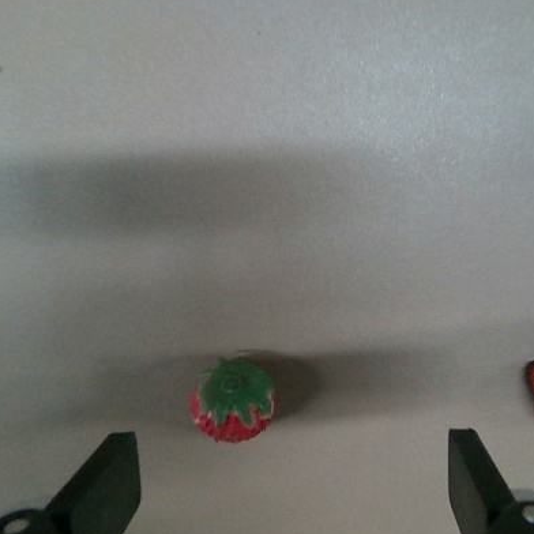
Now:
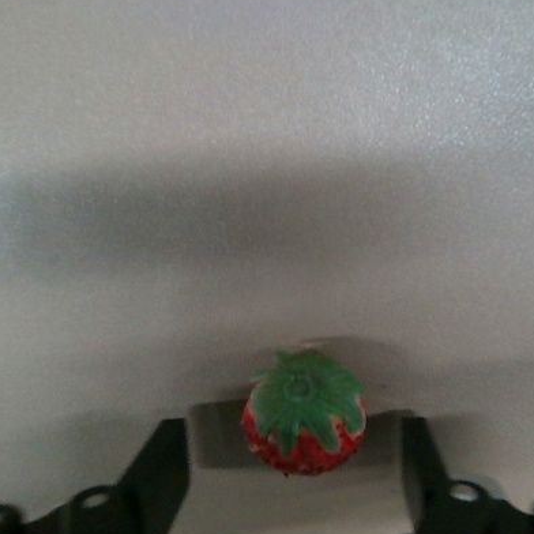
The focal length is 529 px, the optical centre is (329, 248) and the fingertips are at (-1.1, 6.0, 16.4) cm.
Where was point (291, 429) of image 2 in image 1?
[223, 411]
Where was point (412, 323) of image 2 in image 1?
[315, 343]
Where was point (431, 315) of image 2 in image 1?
[328, 341]
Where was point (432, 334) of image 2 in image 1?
[327, 354]
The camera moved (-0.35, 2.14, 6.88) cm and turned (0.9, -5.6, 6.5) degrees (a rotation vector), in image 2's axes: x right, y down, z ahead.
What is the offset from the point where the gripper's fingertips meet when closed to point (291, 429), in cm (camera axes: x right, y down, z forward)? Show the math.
In image 1: (223, 411)
Lens distortion: small
With the camera's turn undone = (223, 411) rotated by (-0.9, 5.6, -6.5) degrees = (295, 426)
Disparity in x = 295 - 291 = 4 px, too small to triangulate
Depth: about 13.1 cm
Right of the camera = (x - centre x) * depth / focal length = (291 - 329) * 13.1 / 529 = -0.9 cm
Down from the camera = (y - centre y) * depth / focal length = (429 - 248) * 13.1 / 529 = 4.5 cm
Offset = (right, down, depth) - fingertips = (-0.9, 4.5, 13.1) - (-1.1, 6.0, 16.4) = (0.2, -1.5, -3.3) cm
If I closed now, would that point be between the fingertips? no
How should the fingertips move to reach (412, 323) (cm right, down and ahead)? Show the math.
In image 1: (315, 343)
Lens distortion: small
With the camera's turn undone = (315, 343) rotated by (-0.9, 5.6, -6.5) degrees = (378, 350)
Disparity in x = 378 - 412 = -34 px
Pixels from centre = 378 - 329 = 49 px
Depth = (focal length * move right - pixels from centre * move ahead) / disparity = (529 * (-0.35) - 49 * 6.88) / (-34) = (-185.15 - 337.12) / (-34) = -522.27 / (-34) = 15.4 cm
Right of the camera = (x - centre x) * depth / focal length = (412 - 329) * 15.4 / 529 = 2.4 cm
Down from the camera = (y - centre y) * depth / focal length = (323 - 248) * 15.4 / 529 = 2.2 cm
Offset = (right, down, depth) - fingertips = (2.4, 2.2, 15.4) - (-1.1, 6.0, 16.4) = (3.5, -3.8, -1.0) cm
If I closed now, would that point be between the fingertips? no
